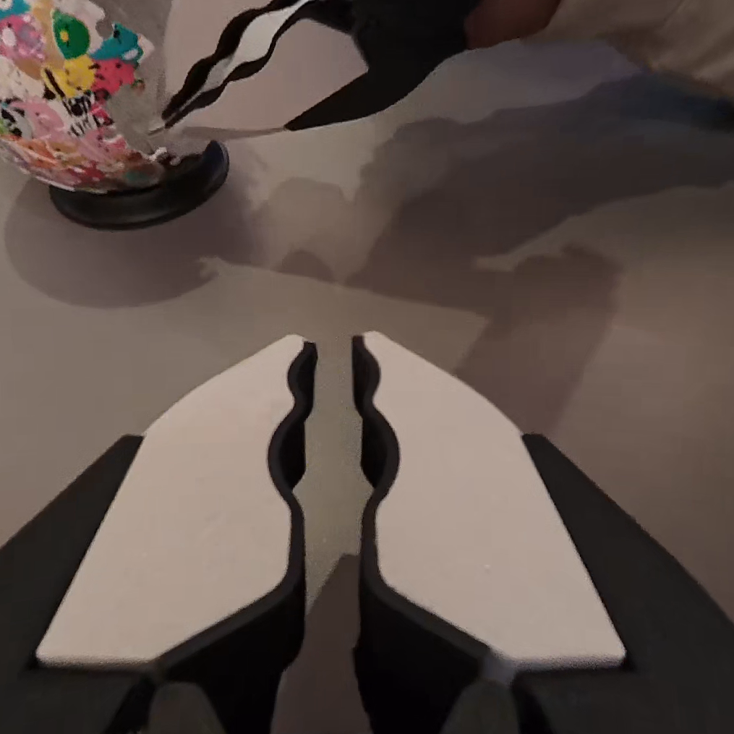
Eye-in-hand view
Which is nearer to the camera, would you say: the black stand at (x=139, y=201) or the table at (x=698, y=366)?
table
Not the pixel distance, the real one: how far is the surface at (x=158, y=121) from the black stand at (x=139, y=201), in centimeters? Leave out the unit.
5.5
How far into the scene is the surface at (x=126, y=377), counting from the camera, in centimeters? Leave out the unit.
22.4
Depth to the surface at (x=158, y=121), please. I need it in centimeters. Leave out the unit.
23.0
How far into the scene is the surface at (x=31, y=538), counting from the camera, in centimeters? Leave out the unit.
7.4
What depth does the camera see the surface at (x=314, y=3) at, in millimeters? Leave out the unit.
205
